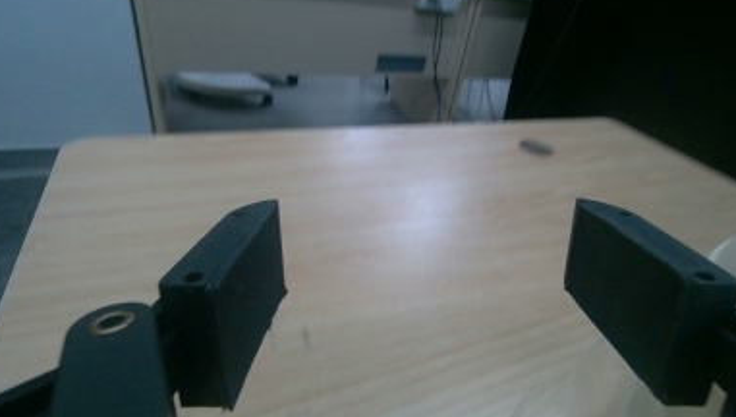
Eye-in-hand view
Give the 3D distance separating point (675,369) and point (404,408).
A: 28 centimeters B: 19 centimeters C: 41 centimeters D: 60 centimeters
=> B
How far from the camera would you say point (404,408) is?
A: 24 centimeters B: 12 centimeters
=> A
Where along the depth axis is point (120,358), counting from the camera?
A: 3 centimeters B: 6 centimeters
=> B
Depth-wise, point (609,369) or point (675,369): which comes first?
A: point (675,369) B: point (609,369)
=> A
